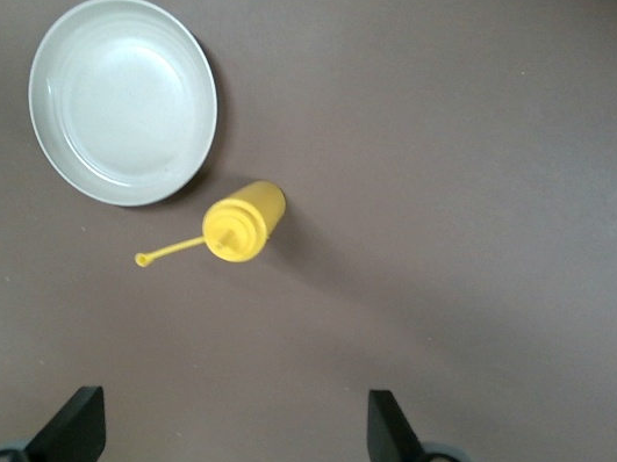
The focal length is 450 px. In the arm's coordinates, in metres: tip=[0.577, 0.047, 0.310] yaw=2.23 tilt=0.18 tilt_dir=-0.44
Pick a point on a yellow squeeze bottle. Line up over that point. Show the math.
Yellow squeeze bottle: at (239, 223)
Where the gripper would land: (304, 235)
Offset right in the image: about -0.034 m
Offset up in the image: about 0.038 m
Image right, in the arm's axes = (cos(yaw), sin(yaw)) = (cos(2.23), sin(2.23)) = (-0.612, 0.790)
Image up, in the arm's axes = (-sin(yaw), cos(yaw)) = (-0.790, -0.612)
Move = offset right * image right + offset up * image up = -0.034 * (-0.612, 0.790) + 0.038 * (-0.790, -0.612) = (-0.009, -0.050) m
Goal = tip + move = (0.577, 0.047) + (-0.009, -0.050) = (0.568, -0.003) m
Length of the move = sqrt((-0.009)^2 + (-0.050)^2) = 0.051 m
Lined up before moving (within 0.02 m)? 0.051 >= 0.02, so no
